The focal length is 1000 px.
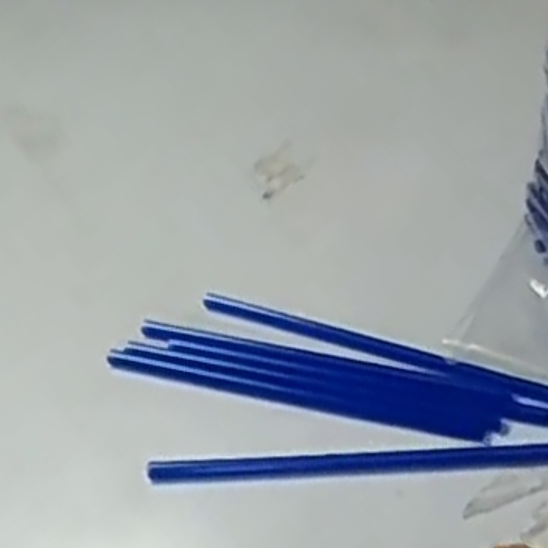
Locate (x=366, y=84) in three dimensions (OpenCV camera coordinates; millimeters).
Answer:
(74, -151, 785)

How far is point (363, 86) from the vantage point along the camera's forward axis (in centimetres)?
78.4

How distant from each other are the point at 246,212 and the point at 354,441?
0.688ft

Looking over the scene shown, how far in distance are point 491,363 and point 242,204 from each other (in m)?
0.22

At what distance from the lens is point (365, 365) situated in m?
0.57

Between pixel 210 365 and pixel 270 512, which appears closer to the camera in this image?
pixel 270 512

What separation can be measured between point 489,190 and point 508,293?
0.11 metres

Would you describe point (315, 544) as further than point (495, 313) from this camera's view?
No

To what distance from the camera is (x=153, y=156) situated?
75.4 cm

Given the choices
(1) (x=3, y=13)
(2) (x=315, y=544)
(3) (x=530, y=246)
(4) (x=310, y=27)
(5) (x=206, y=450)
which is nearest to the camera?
(2) (x=315, y=544)

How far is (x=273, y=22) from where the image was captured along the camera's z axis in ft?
2.83

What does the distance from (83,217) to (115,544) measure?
0.27 meters

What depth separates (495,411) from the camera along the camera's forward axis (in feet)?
1.76

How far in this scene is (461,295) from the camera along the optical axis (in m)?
0.60

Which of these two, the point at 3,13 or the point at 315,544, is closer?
the point at 315,544

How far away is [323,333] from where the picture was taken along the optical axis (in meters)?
0.58

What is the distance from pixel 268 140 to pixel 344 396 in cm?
25.2

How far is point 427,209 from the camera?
0.67 m

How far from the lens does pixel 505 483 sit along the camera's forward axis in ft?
1.66

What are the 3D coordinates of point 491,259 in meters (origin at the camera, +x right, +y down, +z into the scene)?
(0.134, -0.009, 0.618)

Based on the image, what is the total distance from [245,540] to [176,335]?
5.65 inches

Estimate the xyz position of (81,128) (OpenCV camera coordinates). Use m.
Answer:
(-0.154, -0.116, 0.790)

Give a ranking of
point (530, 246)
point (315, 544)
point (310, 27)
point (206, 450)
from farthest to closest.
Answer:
point (310, 27)
point (530, 246)
point (206, 450)
point (315, 544)
